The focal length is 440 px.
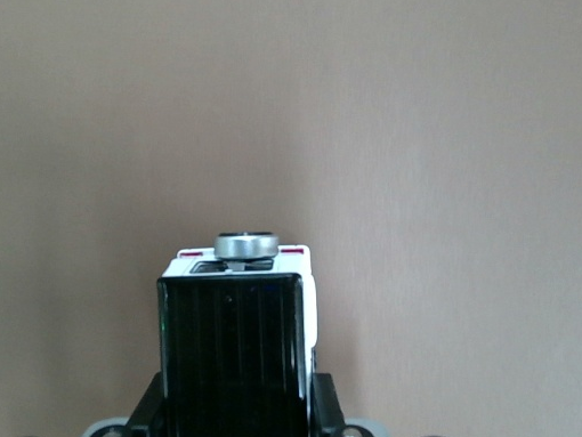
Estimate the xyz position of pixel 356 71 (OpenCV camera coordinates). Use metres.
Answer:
(0.026, -0.058, 0.176)

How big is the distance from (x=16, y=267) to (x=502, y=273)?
0.194m

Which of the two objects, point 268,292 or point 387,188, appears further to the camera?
point 387,188

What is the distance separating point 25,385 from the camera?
172 mm

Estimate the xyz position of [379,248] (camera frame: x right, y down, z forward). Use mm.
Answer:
(34, 12, 174)

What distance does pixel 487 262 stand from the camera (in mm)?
175

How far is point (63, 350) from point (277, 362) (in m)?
0.102

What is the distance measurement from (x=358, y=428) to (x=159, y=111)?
13.4cm

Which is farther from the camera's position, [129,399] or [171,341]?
[129,399]

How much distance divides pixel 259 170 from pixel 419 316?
0.278ft

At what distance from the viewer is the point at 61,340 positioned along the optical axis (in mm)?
173

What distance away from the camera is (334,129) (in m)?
0.175

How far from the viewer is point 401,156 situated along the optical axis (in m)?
0.175

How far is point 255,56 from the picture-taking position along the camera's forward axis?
0.175 m

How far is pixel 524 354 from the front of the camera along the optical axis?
17.4cm

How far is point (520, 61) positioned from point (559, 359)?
4.62 inches

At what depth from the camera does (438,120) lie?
0.576 ft

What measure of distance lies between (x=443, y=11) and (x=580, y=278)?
0.117 metres

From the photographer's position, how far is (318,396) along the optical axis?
0.449ft

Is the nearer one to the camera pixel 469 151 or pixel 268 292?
pixel 268 292

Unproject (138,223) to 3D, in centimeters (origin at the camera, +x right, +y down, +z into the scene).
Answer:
(-6.1, 0.2, 17.4)
